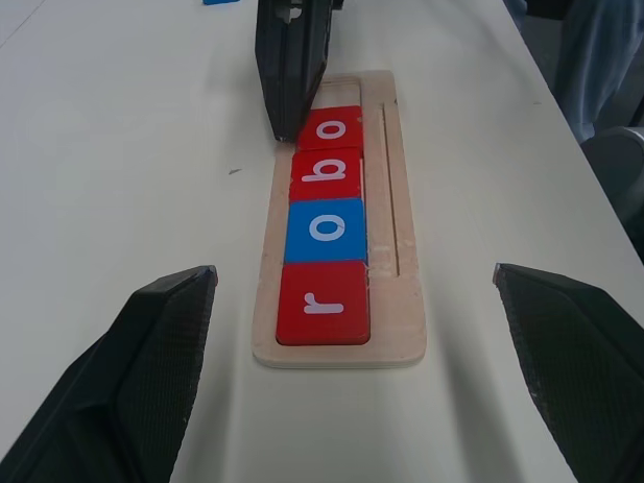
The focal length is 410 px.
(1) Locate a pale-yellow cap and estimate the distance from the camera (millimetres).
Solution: Can't see any pale-yellow cap.
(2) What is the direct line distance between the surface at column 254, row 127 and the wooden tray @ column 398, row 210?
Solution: 92 mm.
